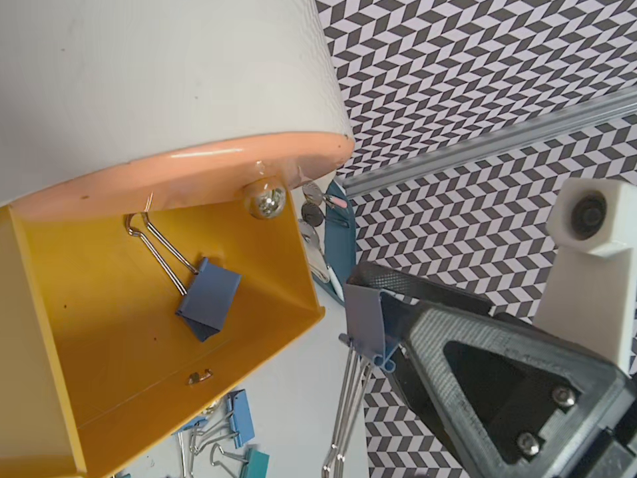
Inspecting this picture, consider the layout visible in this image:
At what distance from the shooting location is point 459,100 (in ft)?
2.567

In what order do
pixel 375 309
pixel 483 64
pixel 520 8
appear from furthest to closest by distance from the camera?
pixel 483 64 → pixel 520 8 → pixel 375 309

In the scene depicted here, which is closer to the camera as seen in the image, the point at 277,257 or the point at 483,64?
the point at 277,257

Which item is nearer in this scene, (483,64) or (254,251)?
(254,251)

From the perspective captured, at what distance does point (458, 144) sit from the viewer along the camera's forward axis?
0.909 meters

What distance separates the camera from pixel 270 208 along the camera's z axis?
23.4 cm

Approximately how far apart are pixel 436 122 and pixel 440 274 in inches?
10.69

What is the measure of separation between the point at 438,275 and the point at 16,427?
817 millimetres

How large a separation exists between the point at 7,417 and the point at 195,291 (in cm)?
16.0

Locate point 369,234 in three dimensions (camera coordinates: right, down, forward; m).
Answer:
(0.103, -0.010, 0.978)

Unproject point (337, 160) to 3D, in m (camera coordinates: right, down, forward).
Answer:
(0.010, -0.041, 0.250)

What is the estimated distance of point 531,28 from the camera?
65.0 centimetres

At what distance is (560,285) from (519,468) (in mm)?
94

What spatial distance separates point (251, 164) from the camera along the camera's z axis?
0.186 meters

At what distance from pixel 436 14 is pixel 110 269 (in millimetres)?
531

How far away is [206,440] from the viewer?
1.507 ft

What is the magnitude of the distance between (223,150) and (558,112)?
842 millimetres

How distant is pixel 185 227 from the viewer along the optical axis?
0.341 metres

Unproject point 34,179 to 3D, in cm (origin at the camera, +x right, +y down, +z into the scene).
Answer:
(-9.5, -1.8, 13.9)

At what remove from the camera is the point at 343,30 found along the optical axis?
609 millimetres

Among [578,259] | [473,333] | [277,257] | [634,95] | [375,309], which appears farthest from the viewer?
[634,95]

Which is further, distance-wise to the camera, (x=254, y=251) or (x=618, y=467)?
(x=254, y=251)

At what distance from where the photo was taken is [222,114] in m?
0.159
